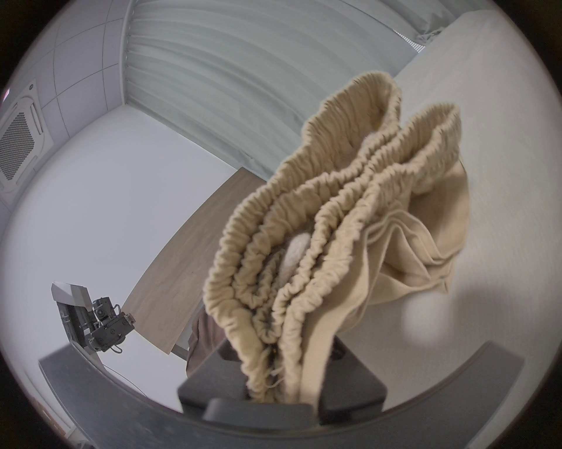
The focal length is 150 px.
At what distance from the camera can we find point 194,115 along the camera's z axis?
1078 mm

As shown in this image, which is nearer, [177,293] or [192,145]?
[177,293]

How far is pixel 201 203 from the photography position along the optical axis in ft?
3.63

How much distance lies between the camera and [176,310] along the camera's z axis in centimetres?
70.1

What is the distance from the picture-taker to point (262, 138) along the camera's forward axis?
3.629 ft

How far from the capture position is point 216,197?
1.13 m

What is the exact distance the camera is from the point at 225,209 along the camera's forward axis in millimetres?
1120

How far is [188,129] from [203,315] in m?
1.59

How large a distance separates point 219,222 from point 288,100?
97.0 centimetres

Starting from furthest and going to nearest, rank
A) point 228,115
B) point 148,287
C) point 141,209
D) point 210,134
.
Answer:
point 210,134, point 228,115, point 141,209, point 148,287

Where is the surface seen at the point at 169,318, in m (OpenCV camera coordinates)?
(-0.636, 0.540, 0.664)

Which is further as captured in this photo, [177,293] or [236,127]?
[236,127]

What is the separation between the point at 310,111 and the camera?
82.8 centimetres

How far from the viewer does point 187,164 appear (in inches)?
46.86

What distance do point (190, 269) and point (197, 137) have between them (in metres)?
1.21

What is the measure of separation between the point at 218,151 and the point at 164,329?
4.774 feet

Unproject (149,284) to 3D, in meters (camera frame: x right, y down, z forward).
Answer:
(-0.786, 0.357, 0.698)

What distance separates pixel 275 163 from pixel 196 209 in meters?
0.74

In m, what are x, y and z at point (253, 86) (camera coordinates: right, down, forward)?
(-0.188, -0.952, 0.809)

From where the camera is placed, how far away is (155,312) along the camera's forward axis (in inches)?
25.24

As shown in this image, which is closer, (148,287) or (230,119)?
(148,287)

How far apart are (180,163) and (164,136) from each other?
46.5 centimetres

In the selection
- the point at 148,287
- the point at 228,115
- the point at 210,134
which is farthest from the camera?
the point at 210,134
